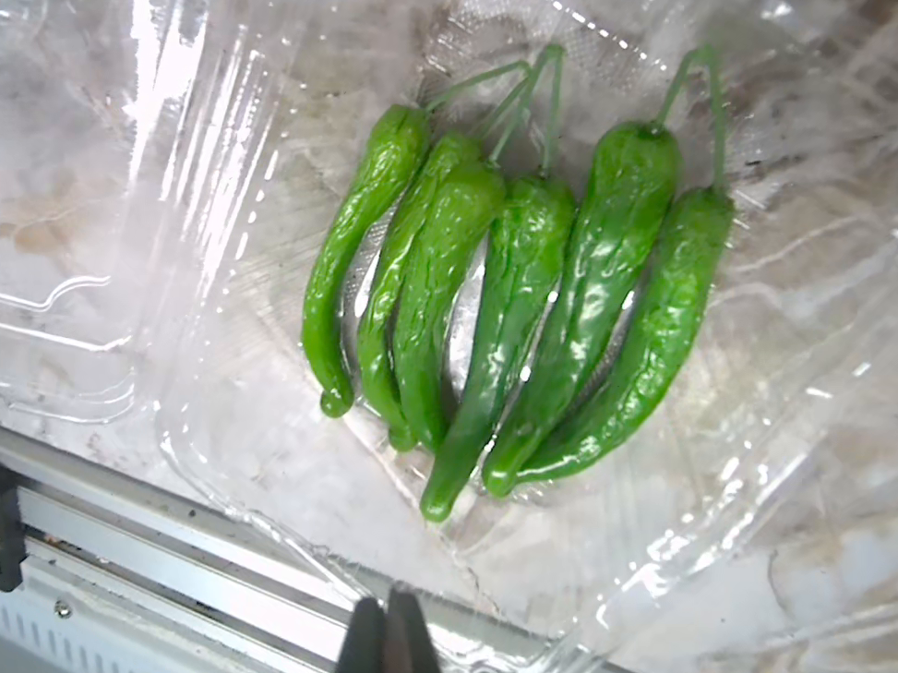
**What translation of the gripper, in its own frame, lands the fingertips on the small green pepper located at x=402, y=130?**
Right 0.3 centimeters, up 4.3 centimeters, forward 11.3 centimeters.

